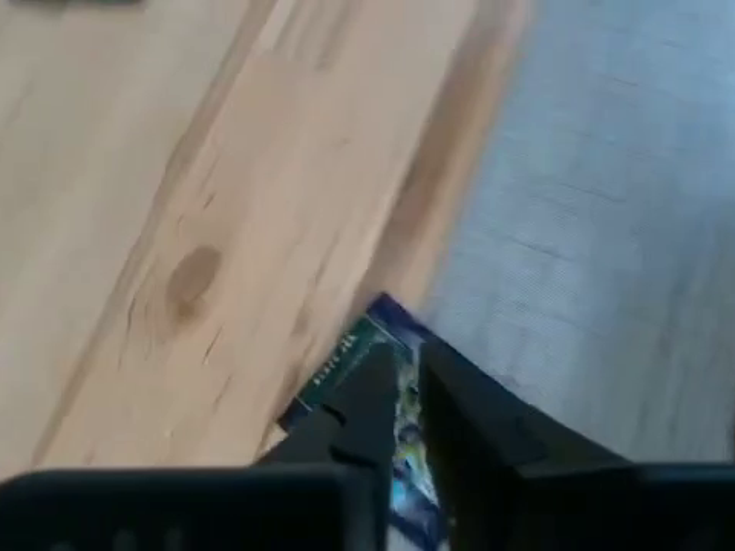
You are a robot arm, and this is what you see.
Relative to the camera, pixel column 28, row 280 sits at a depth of 20.5 cm.
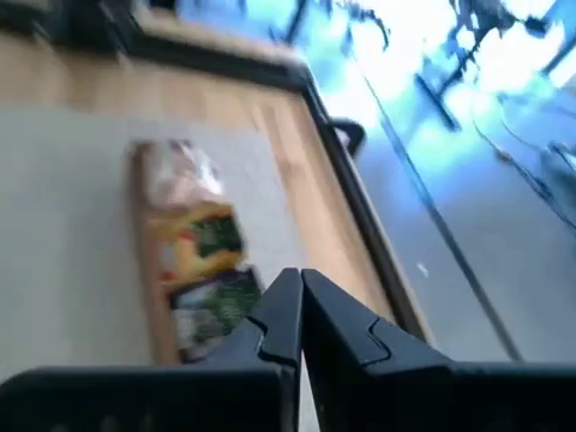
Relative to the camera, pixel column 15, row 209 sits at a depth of 34.6 cm.
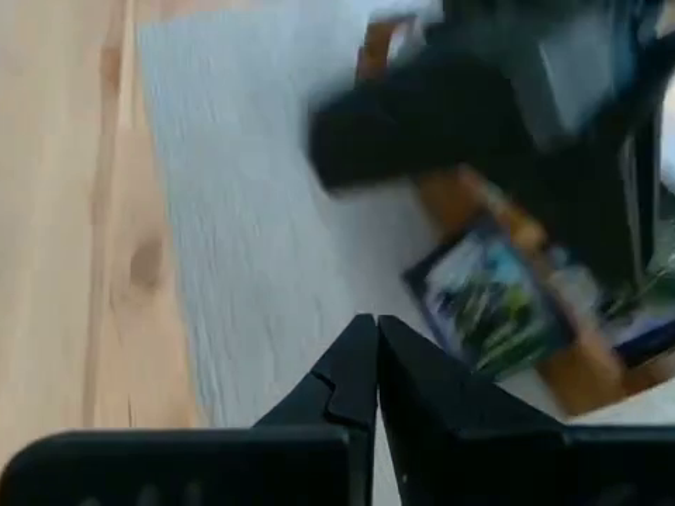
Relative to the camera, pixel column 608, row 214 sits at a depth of 13.7 cm.
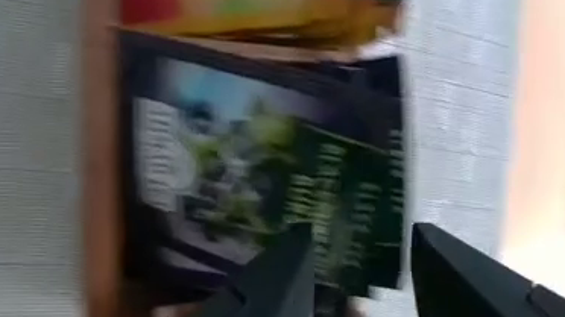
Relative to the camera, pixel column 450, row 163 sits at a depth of 21.6 cm.
